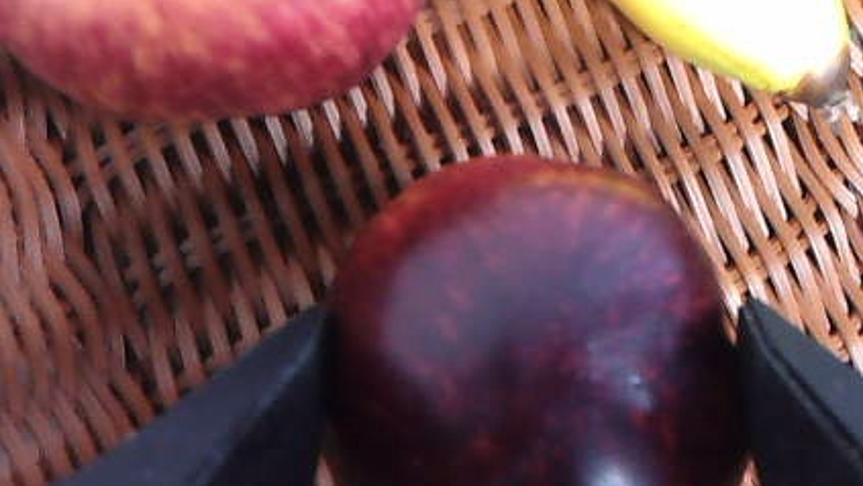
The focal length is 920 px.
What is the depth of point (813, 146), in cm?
18.1
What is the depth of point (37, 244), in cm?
15.1
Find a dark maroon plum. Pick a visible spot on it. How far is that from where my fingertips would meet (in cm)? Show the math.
Where the fingertips would meet: at (545, 330), depth: about 12.3 cm
Dark maroon plum: at (537, 397), depth: about 10.0 cm
Forward = object depth - fingertip depth = 10.0 - 12.3 = -2.3 cm
Right of the fingertips: about -0.1 cm
Down from the fingertips: about 0.2 cm
Total distance = sqrt(forward^2 + right^2 + down^2) = sqrt((-2.3)^2 + (-0.1)^2 + 0.2^2) = 2.3 cm
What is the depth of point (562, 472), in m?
0.099
